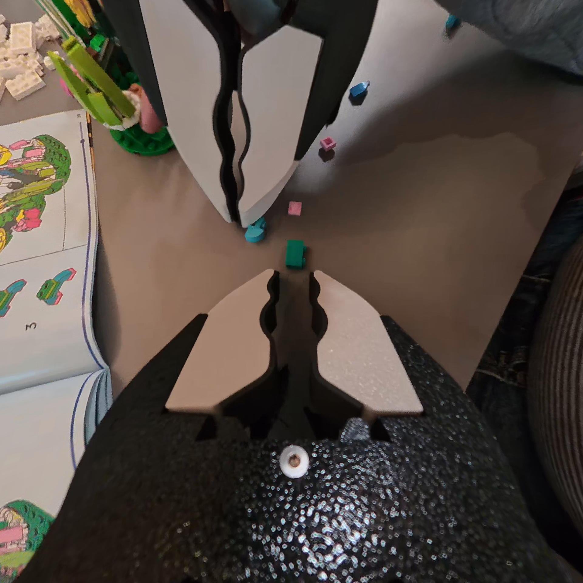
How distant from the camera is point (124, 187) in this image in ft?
0.55

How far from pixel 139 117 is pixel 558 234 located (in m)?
0.34

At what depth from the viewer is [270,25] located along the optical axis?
82 millimetres

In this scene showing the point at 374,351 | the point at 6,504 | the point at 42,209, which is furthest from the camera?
the point at 42,209

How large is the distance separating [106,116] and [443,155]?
216 mm

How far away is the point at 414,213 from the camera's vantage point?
15.7cm

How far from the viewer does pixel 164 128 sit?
0.17 metres

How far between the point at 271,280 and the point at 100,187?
0.15 m

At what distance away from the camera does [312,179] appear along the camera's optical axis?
165 mm

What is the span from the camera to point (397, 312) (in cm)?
14.3

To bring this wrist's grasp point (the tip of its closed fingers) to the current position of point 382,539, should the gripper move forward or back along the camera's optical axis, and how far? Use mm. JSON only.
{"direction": "back", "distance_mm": 104}

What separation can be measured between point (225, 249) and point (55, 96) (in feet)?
0.61

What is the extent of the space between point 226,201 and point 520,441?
0.891 ft

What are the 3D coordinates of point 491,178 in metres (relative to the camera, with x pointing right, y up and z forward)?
(0.132, 0.074, 0.162)

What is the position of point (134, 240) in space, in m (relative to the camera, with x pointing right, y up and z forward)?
(-0.101, 0.033, 0.157)

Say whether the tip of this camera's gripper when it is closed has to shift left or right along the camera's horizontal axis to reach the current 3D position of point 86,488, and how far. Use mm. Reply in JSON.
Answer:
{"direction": "left", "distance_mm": 41}

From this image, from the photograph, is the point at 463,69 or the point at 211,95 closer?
the point at 211,95

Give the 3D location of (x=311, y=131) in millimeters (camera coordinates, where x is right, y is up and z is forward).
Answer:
(8, 67, 102)

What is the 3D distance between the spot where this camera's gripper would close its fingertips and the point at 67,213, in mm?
155

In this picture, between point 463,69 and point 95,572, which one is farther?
point 463,69

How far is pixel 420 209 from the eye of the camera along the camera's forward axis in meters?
0.16

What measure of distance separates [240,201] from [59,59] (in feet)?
0.37

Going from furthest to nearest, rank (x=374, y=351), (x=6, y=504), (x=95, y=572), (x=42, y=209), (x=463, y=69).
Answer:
(x=463, y=69) → (x=42, y=209) → (x=6, y=504) → (x=374, y=351) → (x=95, y=572)

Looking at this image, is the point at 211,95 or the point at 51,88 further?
the point at 51,88

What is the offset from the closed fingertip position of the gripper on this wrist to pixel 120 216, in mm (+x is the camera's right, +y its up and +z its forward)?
(-113, 40, 18)

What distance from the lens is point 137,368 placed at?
0.14 metres

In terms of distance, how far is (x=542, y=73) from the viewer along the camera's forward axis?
0.591ft
